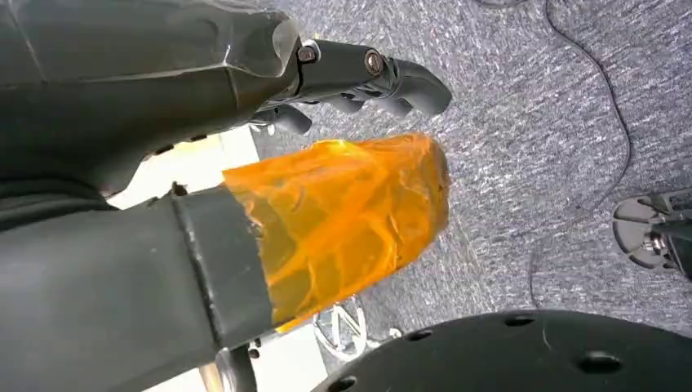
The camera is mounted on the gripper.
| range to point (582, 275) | 58.0 cm. |
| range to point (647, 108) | 46.8 cm. |
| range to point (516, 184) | 62.6 cm. |
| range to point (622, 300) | 54.7 cm. |
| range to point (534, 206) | 61.1 cm. |
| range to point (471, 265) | 73.8 cm. |
